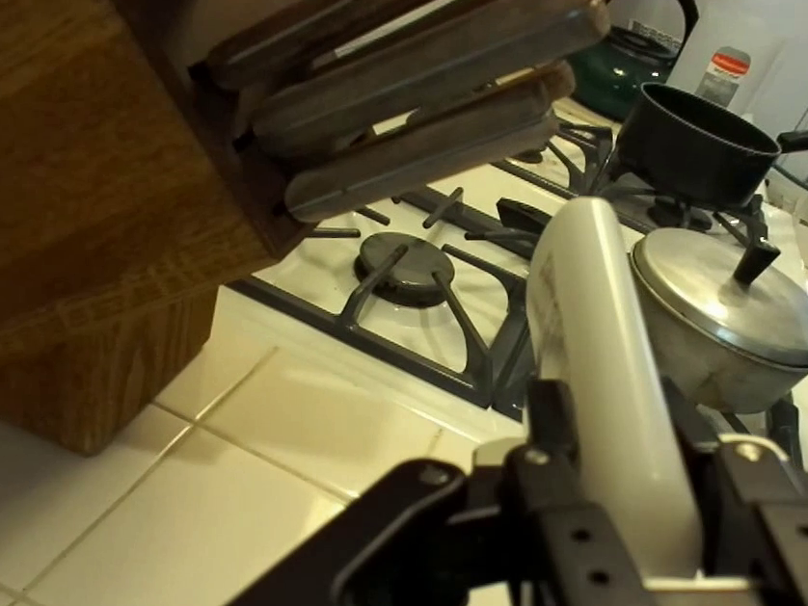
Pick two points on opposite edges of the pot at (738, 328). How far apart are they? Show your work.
Real span ~ 14.9 cm
Opposite edges: (642, 240), (790, 388)
Span in pixels = sqrt((790 - 642)**2 + (388 - 240)**2) = 209 px
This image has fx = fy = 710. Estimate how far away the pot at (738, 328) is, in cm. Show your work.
Depth = focal length * real span / span in pixels = 710 * 14.9 / 209 = 50.6 cm
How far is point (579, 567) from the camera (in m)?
0.090
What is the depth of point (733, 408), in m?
0.511
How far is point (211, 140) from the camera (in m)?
0.228
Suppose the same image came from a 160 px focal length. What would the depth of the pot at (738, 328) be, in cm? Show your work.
Depth = focal length * real span / span in pixels = 160 * 14.9 / 209 = 11.4 cm
